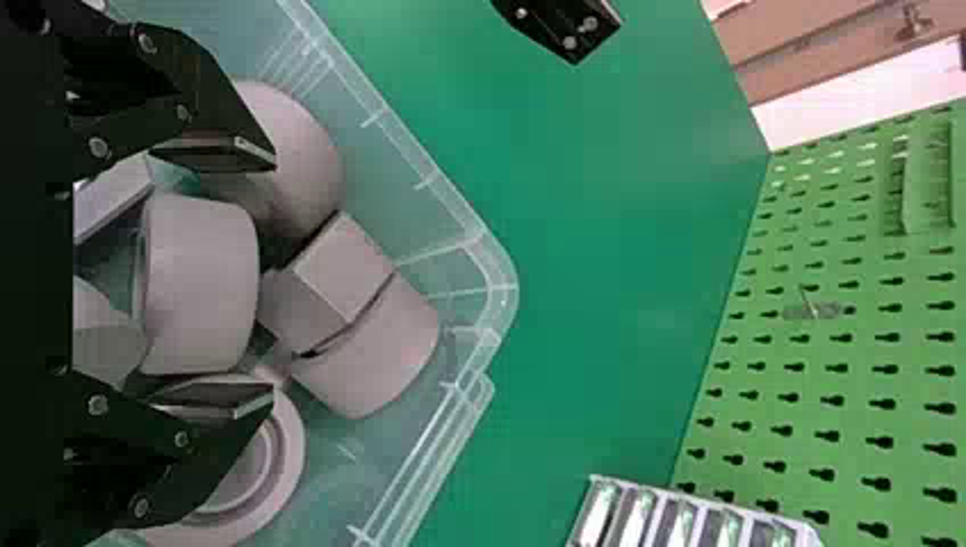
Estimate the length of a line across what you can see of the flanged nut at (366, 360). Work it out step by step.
Real size ≈ 9.3 cm
Edge pixels: (321, 400), (429, 306)
Apparent size = √((429 - 321)² + (400 - 306)²) = 143 px
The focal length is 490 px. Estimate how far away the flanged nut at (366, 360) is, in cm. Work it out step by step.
Depth = focal length · real size / apparent size = 490 · 9.3 / 143 = 31.9 cm
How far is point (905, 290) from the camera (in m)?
0.649
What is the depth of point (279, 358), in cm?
35.2
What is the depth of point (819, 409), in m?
0.611
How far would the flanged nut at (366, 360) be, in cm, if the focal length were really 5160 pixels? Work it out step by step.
Depth = focal length · real size / apparent size = 5160 · 9.3 / 143 = 335.6 cm
